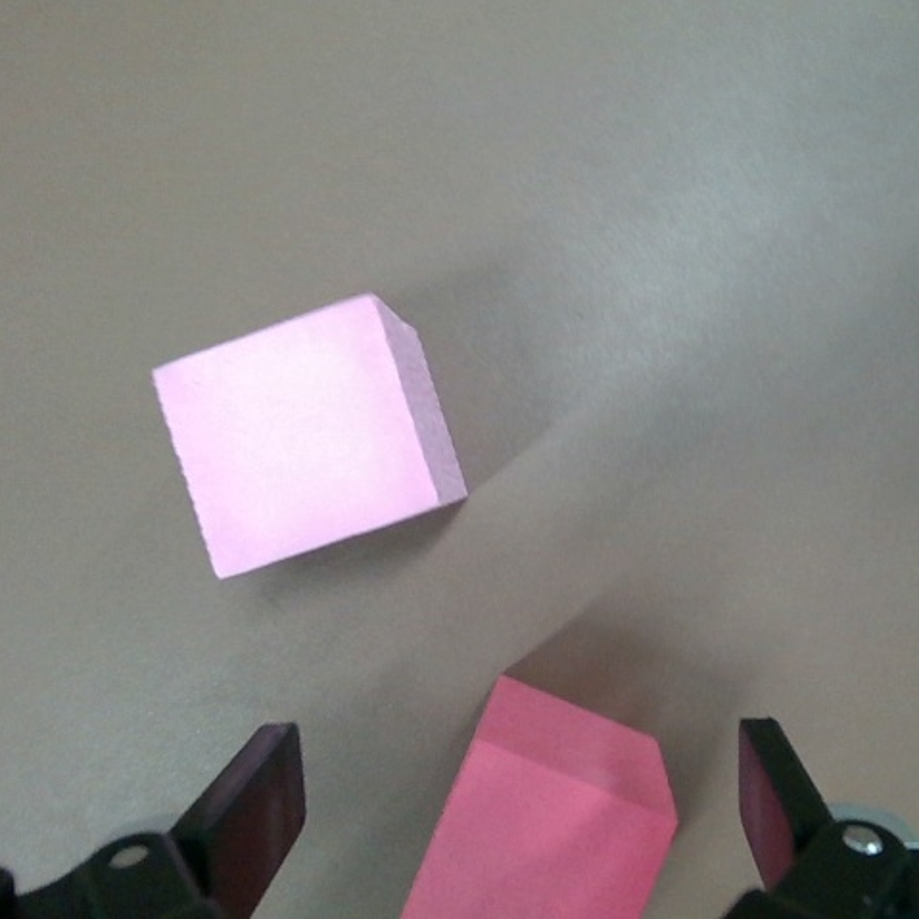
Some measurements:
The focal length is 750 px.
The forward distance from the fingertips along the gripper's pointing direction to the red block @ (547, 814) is 0.030 meters.
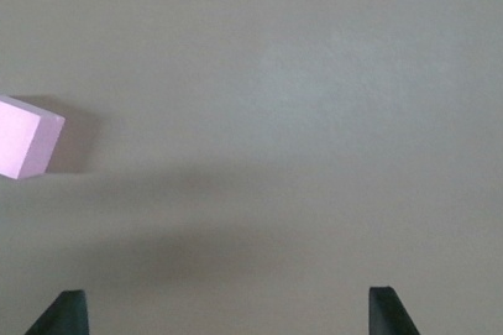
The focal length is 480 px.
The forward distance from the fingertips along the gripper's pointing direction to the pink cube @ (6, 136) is 0.254 meters.
